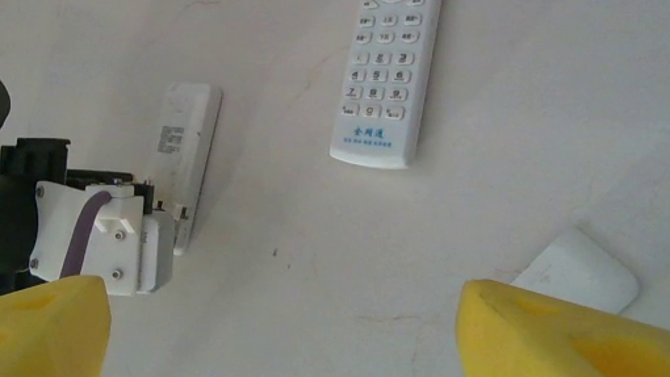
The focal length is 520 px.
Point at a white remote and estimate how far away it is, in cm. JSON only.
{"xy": [376, 130], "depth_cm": 28.5}
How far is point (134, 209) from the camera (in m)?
0.27
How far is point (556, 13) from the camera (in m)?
0.27
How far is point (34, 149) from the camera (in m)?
0.31
